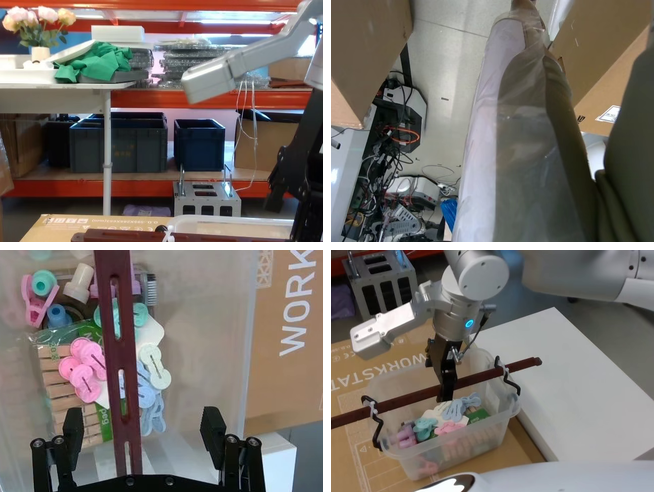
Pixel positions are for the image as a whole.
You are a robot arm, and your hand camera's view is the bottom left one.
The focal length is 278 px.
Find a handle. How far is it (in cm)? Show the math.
Location: (120, 358)
Edges: (104, 347), (135, 345)
Span in the image = √((135 − 104)² + (347 − 345)²) = 31 px
True span ≈ 1.7 cm
Depth = focal length × true span / span in the image = 278 × 1.7 / 31 = 15.2 cm
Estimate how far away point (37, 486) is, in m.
0.134
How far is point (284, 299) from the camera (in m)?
0.350
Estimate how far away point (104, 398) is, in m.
0.306
